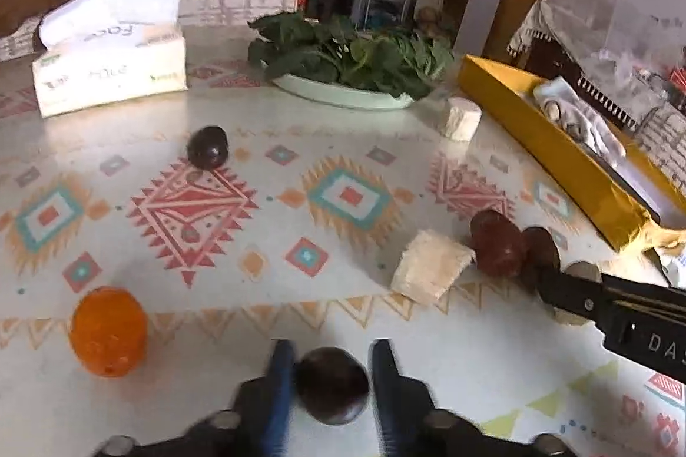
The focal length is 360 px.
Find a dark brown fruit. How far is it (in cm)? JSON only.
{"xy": [333, 384], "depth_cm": 10.9}
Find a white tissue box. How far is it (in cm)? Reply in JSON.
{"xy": [121, 62], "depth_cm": 22.0}
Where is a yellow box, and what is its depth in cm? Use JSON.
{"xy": [497, 86], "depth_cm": 33.2}
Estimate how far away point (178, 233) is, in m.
0.17
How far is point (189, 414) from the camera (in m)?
0.11
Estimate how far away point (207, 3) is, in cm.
58.3
